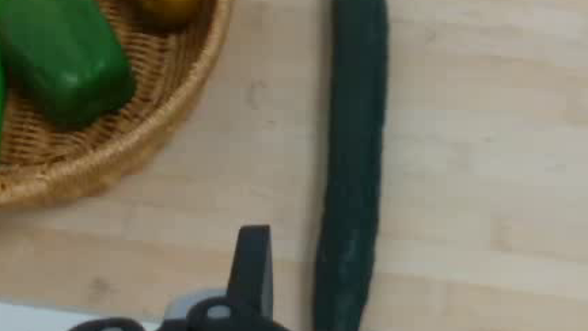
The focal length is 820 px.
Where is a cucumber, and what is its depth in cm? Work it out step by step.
Location: (360, 14)
Edges: (329, 144), (380, 147)
Size in pixels = √((380 − 329)² + (147 − 144)²) = 51 px
Real size ≈ 3.2 cm
Distance = focal length × real size / size in pixels = 820 × 3.2 / 51 = 51.5 cm
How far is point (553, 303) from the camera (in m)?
0.491
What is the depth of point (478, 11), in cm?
59.2
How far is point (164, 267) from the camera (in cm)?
49.7
